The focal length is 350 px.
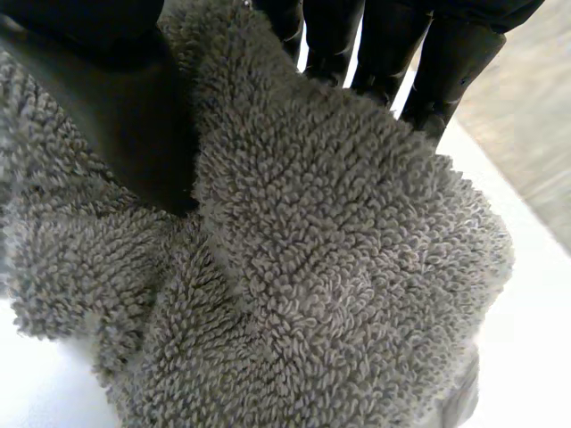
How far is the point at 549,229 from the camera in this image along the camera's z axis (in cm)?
51.7

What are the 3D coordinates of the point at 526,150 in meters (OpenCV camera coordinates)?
(0.384, -0.096, 0.547)

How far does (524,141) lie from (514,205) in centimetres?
11.0

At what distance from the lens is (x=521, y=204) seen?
0.542m

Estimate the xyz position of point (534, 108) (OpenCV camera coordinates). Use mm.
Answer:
(392, -160, 541)

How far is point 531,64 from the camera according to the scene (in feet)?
1.798

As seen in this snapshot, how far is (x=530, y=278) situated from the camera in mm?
406

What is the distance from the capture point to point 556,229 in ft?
1.675

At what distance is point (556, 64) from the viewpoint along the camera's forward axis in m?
0.522

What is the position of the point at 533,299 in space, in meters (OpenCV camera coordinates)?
(0.274, 0.096, 0.380)

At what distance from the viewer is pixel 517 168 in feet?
1.826

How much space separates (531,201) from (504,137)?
0.370 ft

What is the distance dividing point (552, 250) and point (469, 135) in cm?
23.4

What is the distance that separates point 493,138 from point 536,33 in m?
0.167

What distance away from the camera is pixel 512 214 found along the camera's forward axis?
0.501 meters

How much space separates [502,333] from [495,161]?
0.358 metres

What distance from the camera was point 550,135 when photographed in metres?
0.523
